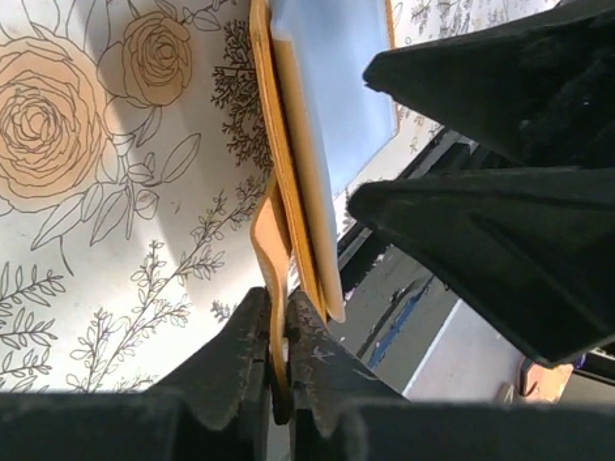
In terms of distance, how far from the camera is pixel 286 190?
0.464 feet

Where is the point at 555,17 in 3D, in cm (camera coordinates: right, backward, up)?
(8.5, -19.4, 7.3)

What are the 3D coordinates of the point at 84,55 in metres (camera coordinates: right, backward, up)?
(-0.056, -0.138, 0.044)

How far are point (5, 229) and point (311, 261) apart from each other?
79mm

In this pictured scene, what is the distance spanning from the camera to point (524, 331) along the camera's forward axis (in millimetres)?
170

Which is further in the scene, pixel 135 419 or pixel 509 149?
pixel 509 149

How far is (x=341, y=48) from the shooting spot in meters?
0.218

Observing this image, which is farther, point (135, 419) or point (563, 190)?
point (563, 190)

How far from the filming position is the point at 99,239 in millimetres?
153

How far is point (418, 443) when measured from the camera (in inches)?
1.28

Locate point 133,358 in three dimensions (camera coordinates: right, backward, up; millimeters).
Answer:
(-54, -173, -40)

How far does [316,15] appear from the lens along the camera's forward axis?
0.201 metres

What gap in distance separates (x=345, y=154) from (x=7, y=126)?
0.467 ft

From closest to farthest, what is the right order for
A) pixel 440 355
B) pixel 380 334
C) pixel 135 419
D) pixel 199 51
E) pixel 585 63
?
pixel 135 419 < pixel 199 51 < pixel 585 63 < pixel 380 334 < pixel 440 355

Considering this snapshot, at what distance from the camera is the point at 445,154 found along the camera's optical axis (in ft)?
1.202

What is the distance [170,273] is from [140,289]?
0.012 metres

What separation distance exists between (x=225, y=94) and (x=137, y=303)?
0.073 metres

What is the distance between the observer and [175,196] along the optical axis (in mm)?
174

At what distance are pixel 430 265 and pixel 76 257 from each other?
0.331ft

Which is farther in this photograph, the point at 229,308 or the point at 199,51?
the point at 229,308

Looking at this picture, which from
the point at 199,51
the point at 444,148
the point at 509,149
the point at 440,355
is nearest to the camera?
the point at 199,51

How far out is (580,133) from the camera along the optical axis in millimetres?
209

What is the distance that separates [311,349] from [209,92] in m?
0.106
